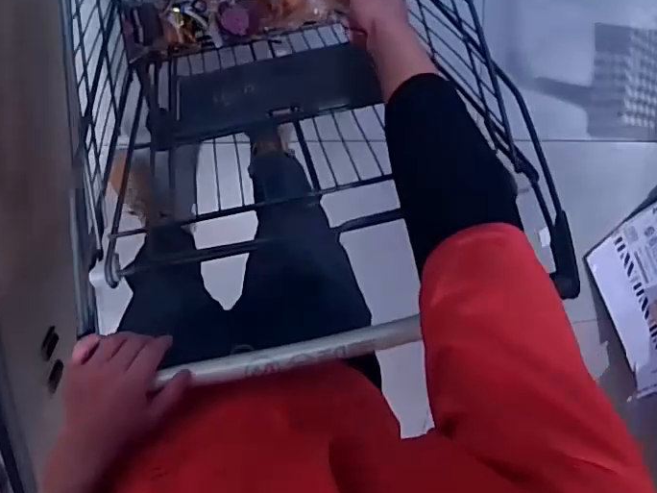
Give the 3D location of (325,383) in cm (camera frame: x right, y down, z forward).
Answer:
(0.1, 13.3, 56.8)

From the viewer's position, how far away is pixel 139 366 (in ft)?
1.753

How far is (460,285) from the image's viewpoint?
363mm

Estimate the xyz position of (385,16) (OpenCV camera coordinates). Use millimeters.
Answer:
(69, -238, 596)

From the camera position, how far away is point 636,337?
1.979 meters

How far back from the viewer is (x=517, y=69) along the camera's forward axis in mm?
1487

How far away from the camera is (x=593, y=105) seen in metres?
1.579

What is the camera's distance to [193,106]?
758 mm

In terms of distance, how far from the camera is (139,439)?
51.2 cm

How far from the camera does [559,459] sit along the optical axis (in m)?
0.254

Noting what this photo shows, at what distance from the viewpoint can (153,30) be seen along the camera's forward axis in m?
0.825
